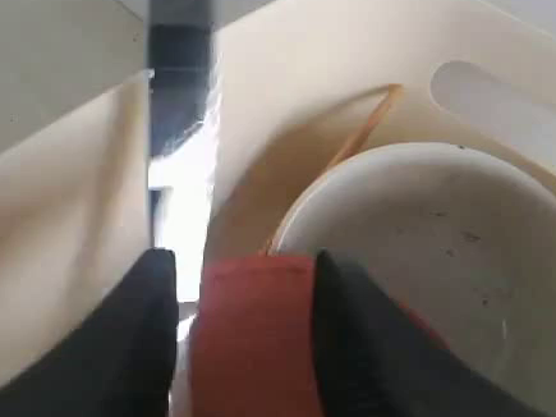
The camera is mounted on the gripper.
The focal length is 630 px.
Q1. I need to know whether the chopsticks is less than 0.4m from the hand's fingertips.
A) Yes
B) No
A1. A

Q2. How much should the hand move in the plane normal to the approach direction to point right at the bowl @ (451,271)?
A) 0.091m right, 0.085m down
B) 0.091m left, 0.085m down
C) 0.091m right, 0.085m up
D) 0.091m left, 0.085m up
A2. A

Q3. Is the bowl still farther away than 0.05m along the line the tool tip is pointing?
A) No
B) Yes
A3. B

